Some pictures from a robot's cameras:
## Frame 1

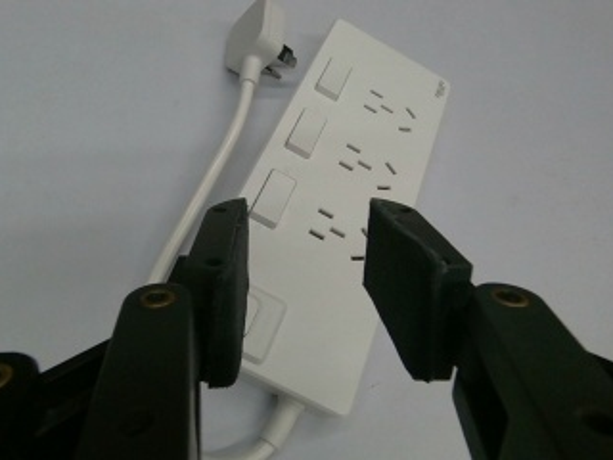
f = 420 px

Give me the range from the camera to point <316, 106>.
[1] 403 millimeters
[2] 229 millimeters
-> 2
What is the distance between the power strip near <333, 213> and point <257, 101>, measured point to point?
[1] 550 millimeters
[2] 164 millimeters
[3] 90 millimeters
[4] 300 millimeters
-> 3
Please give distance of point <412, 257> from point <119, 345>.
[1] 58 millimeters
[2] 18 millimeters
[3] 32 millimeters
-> 1
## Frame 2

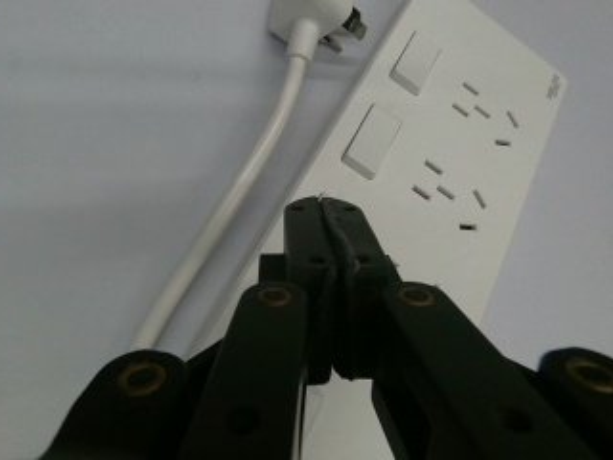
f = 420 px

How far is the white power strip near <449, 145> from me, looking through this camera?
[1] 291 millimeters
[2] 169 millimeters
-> 2
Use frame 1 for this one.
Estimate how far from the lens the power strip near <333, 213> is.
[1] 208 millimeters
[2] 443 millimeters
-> 1
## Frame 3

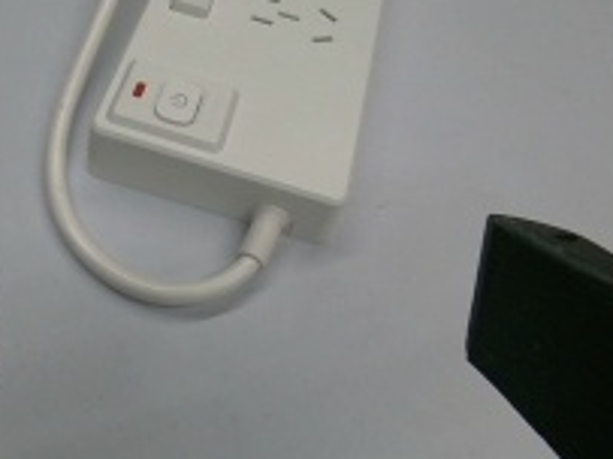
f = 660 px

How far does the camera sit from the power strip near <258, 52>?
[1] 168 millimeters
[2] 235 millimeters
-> 2
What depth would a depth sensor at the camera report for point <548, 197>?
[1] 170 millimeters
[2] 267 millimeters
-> 2
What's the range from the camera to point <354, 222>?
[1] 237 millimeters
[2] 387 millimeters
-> 1
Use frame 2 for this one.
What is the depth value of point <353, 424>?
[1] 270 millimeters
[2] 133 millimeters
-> 2
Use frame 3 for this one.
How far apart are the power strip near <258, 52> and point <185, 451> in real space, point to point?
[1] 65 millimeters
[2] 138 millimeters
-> 2
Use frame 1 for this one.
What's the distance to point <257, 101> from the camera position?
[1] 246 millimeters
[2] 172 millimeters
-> 1
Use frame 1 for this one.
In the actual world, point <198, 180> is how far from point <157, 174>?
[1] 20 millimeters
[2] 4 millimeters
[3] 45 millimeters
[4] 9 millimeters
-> 1
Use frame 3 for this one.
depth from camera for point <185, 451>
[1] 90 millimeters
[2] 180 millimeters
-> 2
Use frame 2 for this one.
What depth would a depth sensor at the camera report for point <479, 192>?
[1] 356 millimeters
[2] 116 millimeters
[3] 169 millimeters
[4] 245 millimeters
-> 3
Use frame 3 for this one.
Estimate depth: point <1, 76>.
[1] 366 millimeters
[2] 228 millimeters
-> 2
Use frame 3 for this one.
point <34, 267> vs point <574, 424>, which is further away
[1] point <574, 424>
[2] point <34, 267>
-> 2
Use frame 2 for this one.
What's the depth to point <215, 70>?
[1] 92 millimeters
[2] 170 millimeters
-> 2
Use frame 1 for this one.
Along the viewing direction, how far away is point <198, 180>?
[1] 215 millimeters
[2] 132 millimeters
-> 1
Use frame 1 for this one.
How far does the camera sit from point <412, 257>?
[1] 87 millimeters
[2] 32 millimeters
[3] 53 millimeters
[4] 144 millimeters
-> 1
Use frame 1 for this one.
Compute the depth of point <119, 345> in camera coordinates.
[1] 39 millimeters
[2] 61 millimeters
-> 2
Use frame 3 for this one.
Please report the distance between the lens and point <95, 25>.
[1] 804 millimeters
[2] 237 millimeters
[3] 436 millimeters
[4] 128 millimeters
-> 2
